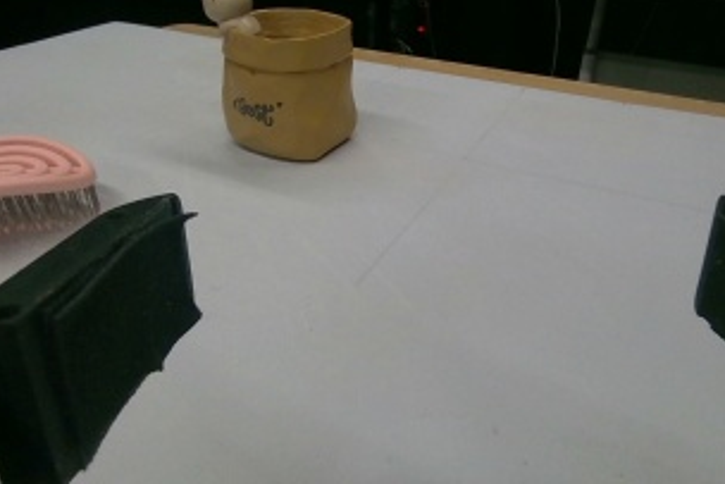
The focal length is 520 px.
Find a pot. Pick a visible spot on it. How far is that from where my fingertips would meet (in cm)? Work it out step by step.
Where the fingertips would meet: pixel (440, 228), depth ≈ 11.2 cm
Pot: pixel (289, 84), depth ≈ 29.3 cm
Forward = object depth - fingertip depth = 29.3 - 11.2 = 18.1 cm
Right of the fingertips ≈ -7.1 cm
Down from the fingertips ≈ -7.1 cm
Straight-line distance = sqrt(forward^2 + right^2 + down^2) = sqrt(18.1^2 + (-7.1)^2 + (-7.1)^2) = 20.7 cm
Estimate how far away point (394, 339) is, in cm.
19.8
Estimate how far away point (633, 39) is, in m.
1.589
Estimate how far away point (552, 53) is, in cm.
170.1
